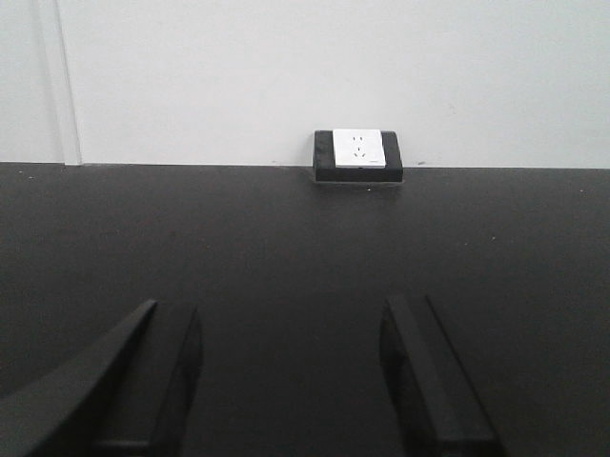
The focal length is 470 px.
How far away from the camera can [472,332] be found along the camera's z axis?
16.43 inches

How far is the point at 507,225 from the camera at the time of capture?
0.638m

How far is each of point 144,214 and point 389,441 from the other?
452 mm

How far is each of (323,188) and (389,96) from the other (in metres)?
0.210

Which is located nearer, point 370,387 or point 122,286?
point 370,387

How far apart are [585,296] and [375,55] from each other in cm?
49.5

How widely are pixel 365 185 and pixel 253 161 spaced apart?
0.215 metres

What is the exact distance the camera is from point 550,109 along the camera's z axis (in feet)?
2.750

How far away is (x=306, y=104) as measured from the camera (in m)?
0.821

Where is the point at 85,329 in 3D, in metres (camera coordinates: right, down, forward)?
(-0.179, 0.105, 0.409)

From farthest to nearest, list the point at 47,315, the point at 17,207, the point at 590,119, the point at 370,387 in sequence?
1. the point at 590,119
2. the point at 17,207
3. the point at 47,315
4. the point at 370,387

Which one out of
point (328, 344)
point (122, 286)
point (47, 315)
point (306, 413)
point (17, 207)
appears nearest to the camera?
point (306, 413)

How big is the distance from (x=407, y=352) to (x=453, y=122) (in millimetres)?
811

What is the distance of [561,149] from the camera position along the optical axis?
2.850 feet

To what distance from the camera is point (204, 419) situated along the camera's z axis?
322 millimetres

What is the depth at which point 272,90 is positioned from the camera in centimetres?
81.0

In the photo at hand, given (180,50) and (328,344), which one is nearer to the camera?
(328,344)

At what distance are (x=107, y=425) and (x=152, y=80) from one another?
0.793 metres

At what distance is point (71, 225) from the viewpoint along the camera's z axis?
0.609 meters

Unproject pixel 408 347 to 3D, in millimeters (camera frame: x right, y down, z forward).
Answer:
(24, 29, 97)

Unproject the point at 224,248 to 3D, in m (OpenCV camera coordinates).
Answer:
(-0.081, 0.047, 0.557)

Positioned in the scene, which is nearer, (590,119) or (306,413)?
(306,413)

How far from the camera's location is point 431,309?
0.110m
